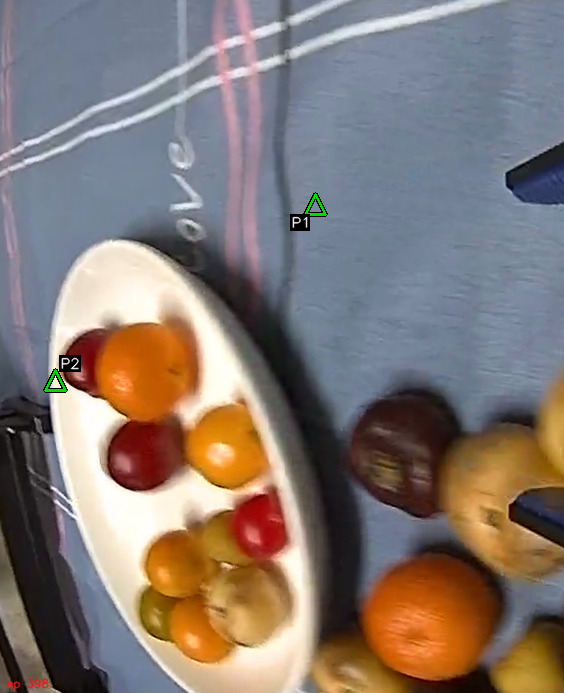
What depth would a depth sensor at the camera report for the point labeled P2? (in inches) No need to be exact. about 15 inches
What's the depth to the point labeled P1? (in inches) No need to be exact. about 9 inches
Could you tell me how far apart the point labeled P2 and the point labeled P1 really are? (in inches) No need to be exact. about 10 inches
